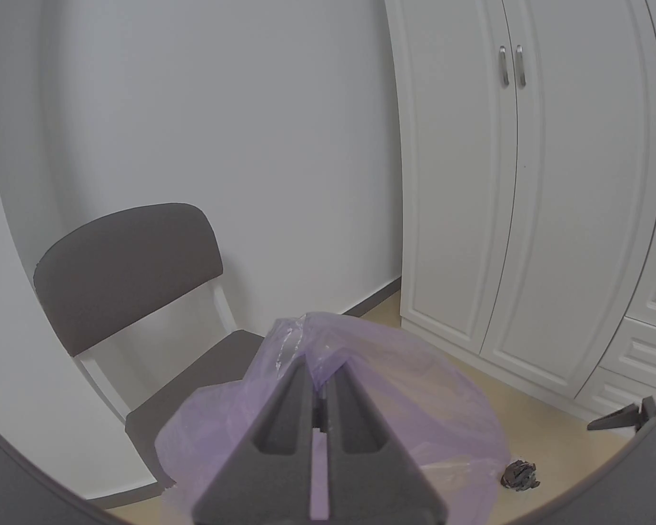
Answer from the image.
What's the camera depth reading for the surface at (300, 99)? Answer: Somewhere near 72.7 cm.
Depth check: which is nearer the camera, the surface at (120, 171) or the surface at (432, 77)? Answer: The surface at (120, 171) sits closer.
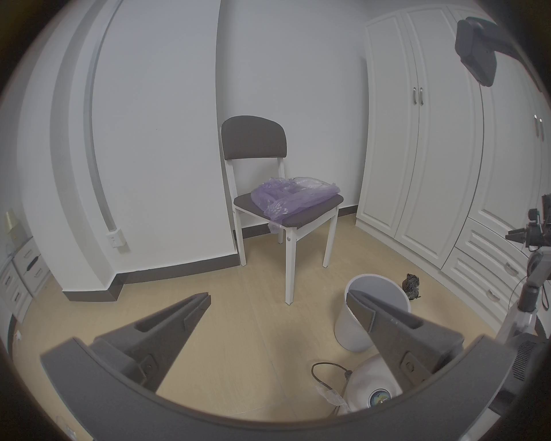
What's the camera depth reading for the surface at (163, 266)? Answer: Somewhere near 70.8 cm.
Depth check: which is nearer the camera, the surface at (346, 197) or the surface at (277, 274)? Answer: The surface at (277, 274) sits closer.
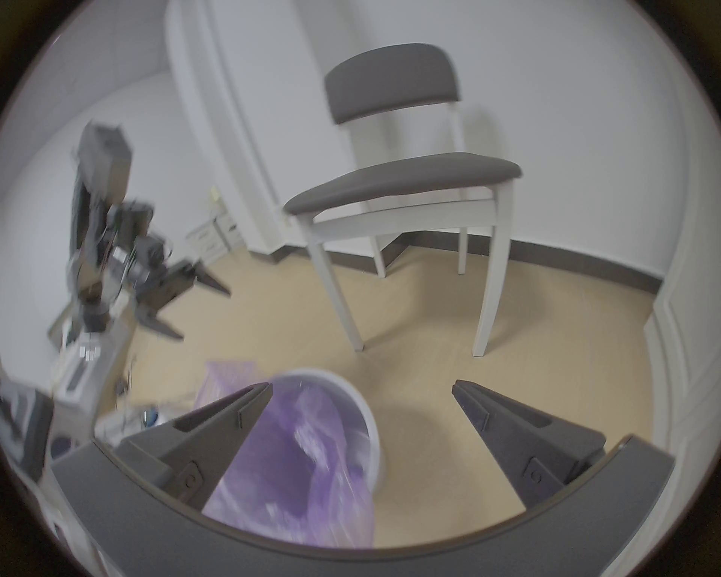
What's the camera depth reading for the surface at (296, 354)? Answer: Somewhere near 61.2 cm.
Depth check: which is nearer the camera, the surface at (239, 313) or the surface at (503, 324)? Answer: The surface at (503, 324) sits closer.
